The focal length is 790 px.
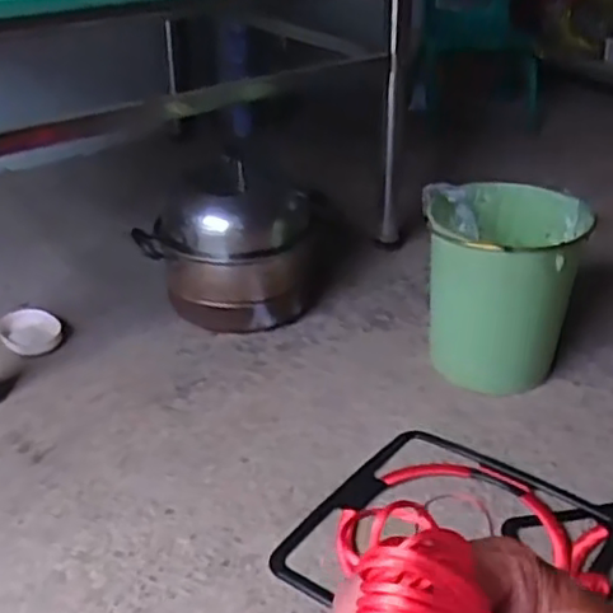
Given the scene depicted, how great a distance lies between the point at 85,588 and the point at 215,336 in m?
0.557

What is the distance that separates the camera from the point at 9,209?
173.5cm

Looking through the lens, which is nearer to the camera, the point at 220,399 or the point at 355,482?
the point at 355,482

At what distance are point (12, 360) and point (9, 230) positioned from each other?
0.425 m

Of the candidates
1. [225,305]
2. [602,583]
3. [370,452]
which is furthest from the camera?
[225,305]

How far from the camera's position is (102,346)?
4.460ft

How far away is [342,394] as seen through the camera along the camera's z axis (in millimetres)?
1213

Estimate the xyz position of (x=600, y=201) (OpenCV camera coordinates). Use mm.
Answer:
(637, -222, 1703)

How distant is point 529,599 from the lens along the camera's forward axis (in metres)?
0.256

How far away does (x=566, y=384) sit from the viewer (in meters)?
1.241

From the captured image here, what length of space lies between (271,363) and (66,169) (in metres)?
0.967

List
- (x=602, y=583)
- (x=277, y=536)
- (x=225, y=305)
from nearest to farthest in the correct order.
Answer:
1. (x=602, y=583)
2. (x=277, y=536)
3. (x=225, y=305)

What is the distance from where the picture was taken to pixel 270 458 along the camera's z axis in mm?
1108

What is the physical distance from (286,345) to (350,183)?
0.492m

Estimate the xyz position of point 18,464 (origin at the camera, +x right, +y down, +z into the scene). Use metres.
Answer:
(-0.401, 0.223, 1.098)

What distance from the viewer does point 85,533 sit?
38.84 inches

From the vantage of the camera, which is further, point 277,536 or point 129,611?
point 277,536

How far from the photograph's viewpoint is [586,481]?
1.047 meters

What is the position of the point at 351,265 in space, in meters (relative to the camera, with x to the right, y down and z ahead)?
(0.090, -0.077, 1.558)

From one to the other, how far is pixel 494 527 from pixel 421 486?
0.110 metres

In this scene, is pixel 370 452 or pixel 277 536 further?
pixel 370 452

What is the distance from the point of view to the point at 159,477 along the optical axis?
108.5 centimetres

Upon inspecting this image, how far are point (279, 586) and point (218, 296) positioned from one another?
57.0 centimetres
